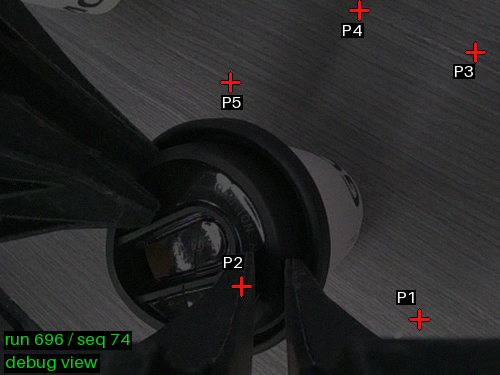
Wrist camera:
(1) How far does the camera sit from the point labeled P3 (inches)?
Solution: 8.6 inches
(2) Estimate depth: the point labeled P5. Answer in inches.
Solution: 11.2 inches
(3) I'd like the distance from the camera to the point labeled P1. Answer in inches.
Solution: 9.4 inches
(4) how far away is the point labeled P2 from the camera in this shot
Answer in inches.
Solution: 4.5 inches
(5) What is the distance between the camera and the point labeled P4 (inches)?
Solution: 9.6 inches
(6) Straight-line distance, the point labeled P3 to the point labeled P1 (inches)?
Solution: 5.5 inches
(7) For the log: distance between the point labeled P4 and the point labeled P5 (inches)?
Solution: 3.4 inches
